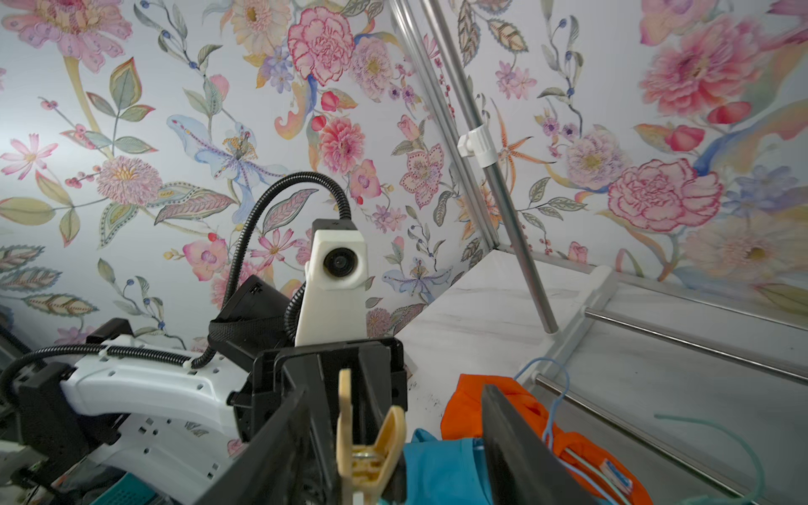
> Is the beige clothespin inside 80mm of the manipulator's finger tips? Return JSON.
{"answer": true}
